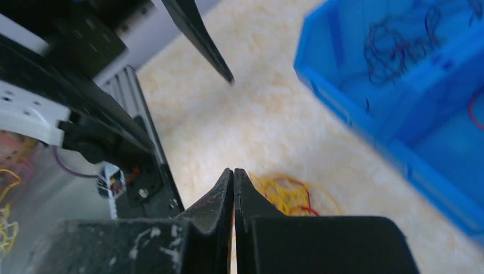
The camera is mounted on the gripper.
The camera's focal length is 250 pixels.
Along the gripper's forward direction, how far do the fingertips have left to the glossy blue plastic bin at column 402, row 103 (inches)? Number only. 3.3
How much lateral travel brings the tool tip in line with the glossy blue plastic bin at column 402, row 103 (inches)? Number only. Positive means right. 5.8
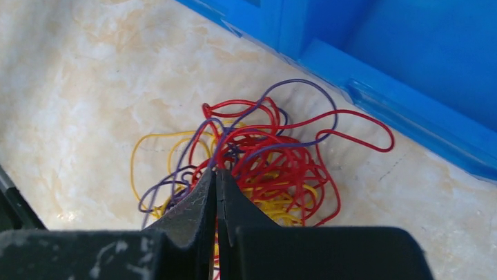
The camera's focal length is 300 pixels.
Along the gripper's forward direction, how far do the fingertips have left to the glossy blue plastic bin at column 402, row 30 (inches)? Number only. 3.2
How much lateral travel brings the tool tip in line with the glossy blue plastic bin at column 402, row 30 (inches)? Number only. Use signs: + is right. 4.4
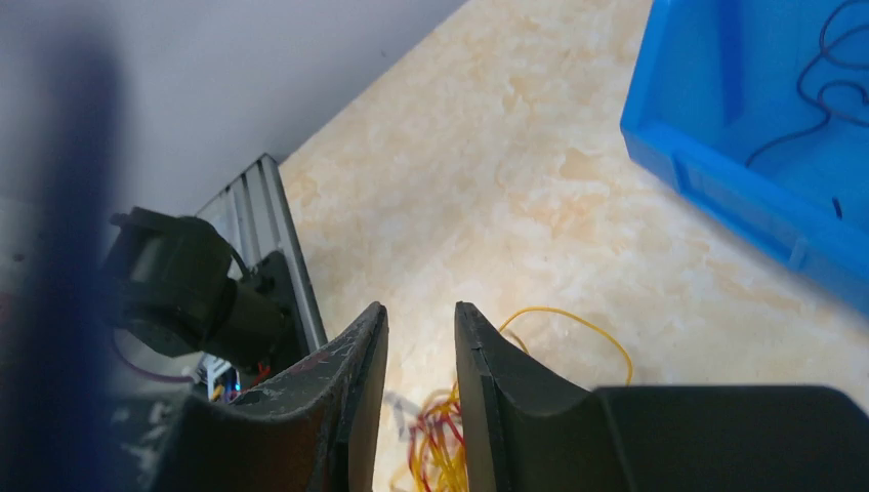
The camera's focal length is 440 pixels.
Along the gripper's forward direction, how far do the fingertips have left to the blue bin at column 746, row 115 (inches)? Number only. 6.3
How much lateral travel brings the tool tip in line with the blue bin at column 746, row 115 (inches)? Number only. Use signs: + is right. 7.8
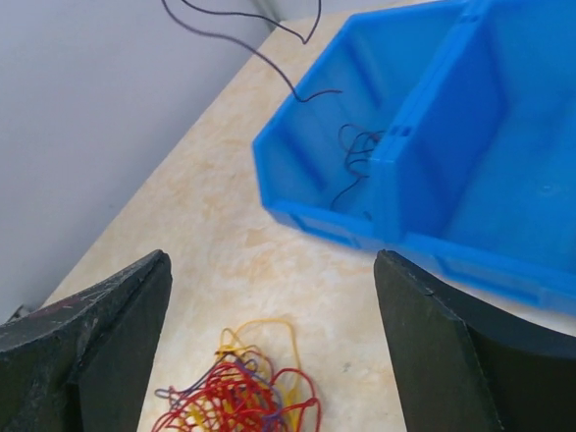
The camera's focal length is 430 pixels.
Along the gripper's forward direction, how far do the fingertips have left to the glossy blue plastic bin at column 529, row 190 (inches)? Number only. 6.1
How much lateral travel brings the tool tip in line with the glossy blue plastic bin at column 529, row 190 (inches)? Number only. Count right as positive. 8.3
